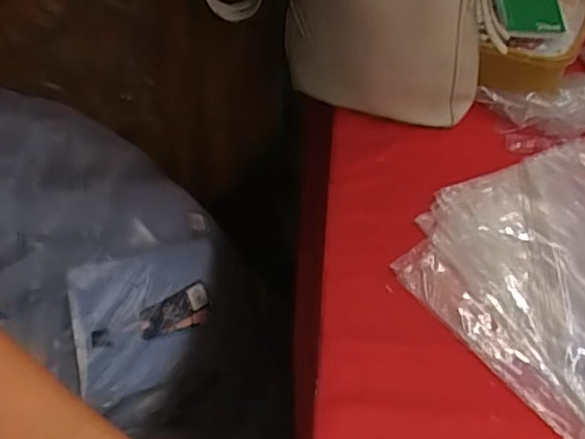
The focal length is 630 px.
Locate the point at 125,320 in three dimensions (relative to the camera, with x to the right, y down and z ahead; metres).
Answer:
(-0.241, 0.145, 0.915)

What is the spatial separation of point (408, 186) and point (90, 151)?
0.499 metres

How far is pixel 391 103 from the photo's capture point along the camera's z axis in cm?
80.8

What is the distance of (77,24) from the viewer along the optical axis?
36.07 inches

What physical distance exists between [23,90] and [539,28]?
2.502ft

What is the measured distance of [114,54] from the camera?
94.9 centimetres

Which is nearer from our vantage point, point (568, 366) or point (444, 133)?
point (568, 366)

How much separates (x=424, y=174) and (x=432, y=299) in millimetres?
180

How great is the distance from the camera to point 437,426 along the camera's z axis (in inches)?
22.38

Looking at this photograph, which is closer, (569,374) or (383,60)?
(569,374)

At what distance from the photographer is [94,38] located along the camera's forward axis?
93.0cm

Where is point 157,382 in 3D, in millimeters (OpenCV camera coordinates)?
(-200, 241, 940)

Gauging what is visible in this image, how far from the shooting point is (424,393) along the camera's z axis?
0.590 meters

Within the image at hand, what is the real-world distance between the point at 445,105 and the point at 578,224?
21.4 cm

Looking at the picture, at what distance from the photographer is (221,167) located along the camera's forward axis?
1.087 meters

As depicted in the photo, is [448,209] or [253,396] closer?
[448,209]

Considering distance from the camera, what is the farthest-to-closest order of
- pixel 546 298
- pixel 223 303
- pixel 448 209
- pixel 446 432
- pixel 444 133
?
pixel 223 303 > pixel 444 133 > pixel 448 209 > pixel 546 298 > pixel 446 432

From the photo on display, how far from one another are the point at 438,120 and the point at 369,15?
176 millimetres

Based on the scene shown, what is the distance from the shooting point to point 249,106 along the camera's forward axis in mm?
990

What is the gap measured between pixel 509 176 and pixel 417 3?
238mm

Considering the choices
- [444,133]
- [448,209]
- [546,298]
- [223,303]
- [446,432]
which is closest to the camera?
[446,432]

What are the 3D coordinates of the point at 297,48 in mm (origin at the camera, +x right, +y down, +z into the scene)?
(7, -229, 840)

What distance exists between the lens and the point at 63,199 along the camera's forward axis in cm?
91.7
